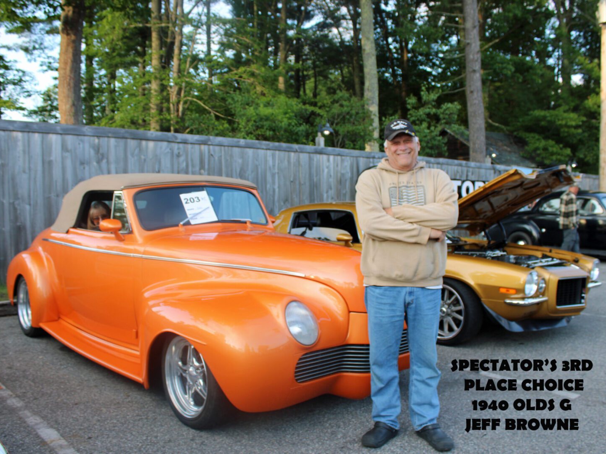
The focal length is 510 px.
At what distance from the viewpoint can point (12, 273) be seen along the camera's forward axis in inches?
214

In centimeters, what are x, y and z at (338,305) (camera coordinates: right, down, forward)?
(23, 51, 329)

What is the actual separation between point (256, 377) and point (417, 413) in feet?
3.32

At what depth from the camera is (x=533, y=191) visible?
6.06 m

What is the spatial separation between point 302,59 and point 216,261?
1335 inches

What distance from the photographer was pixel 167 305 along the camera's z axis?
334 cm

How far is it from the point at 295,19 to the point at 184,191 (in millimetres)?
31619

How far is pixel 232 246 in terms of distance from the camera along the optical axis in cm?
386

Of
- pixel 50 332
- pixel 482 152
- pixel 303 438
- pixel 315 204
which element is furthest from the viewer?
pixel 482 152

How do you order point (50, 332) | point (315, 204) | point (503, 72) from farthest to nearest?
point (503, 72) > point (315, 204) > point (50, 332)

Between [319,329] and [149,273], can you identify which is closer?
[319,329]

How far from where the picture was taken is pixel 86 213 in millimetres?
4913

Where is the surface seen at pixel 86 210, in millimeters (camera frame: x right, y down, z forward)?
(-2083, -156, 4901)

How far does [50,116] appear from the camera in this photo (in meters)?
26.5

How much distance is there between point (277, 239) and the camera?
4.16 m

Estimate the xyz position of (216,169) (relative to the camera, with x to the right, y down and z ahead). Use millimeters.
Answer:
(-1467, -970, 8593)

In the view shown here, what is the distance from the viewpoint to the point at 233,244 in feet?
12.8

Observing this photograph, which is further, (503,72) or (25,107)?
(503,72)

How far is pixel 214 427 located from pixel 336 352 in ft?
2.92

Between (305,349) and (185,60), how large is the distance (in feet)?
63.1

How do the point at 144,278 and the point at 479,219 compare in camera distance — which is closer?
the point at 144,278

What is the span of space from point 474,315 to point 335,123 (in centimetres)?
1172

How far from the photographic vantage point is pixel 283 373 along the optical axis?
2891 mm
